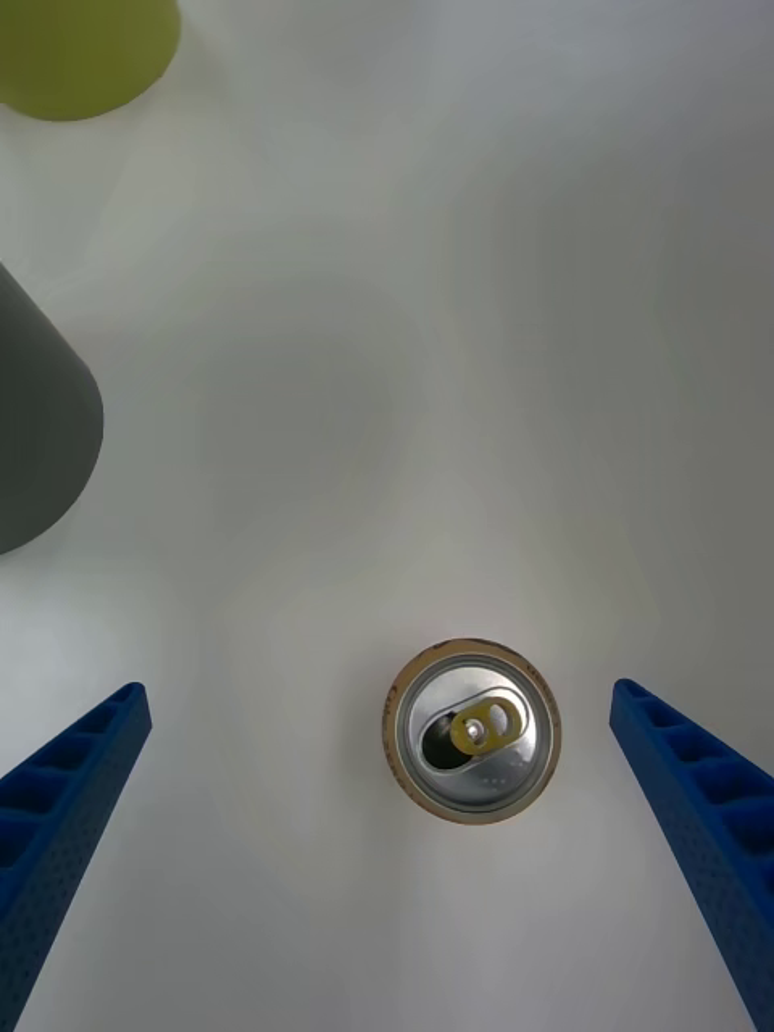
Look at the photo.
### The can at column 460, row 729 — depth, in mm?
Approximately 220 mm.

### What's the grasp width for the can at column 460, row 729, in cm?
It's about 6 cm across.

